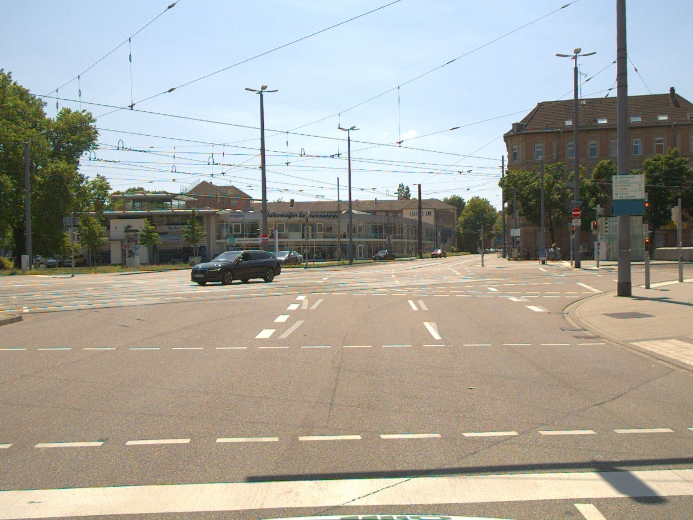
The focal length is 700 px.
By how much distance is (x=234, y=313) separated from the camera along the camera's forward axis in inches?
699

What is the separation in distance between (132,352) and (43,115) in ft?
247

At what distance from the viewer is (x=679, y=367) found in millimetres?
9647

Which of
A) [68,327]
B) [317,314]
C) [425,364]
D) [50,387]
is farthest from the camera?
[317,314]

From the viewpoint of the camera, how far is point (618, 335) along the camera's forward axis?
13207 millimetres

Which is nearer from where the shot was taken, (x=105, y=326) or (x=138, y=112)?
(x=105, y=326)

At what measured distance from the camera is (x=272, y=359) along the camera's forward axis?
1011 cm

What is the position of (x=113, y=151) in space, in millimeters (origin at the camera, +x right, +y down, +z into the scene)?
(-9138, -4077, 27616)

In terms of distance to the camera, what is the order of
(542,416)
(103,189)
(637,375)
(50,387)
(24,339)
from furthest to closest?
1. (103,189)
2. (24,339)
3. (637,375)
4. (50,387)
5. (542,416)

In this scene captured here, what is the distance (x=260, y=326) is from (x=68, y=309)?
6688 millimetres

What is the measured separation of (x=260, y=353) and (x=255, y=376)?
216cm

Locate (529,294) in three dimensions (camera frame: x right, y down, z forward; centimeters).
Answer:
(632, 111, 2408)

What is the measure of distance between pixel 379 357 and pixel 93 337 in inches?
222

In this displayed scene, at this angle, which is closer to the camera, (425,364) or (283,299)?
(425,364)

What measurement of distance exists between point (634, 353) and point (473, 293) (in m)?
13.5

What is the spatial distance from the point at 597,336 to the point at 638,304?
6296mm

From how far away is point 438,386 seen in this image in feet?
26.9

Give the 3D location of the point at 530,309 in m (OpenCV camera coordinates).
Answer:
(4.98, 1.28, 18.83)

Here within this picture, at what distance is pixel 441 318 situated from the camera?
647 inches

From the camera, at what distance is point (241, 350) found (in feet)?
36.9

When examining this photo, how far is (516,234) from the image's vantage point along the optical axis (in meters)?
75.1

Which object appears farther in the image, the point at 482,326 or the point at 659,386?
the point at 482,326

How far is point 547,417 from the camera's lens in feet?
21.9
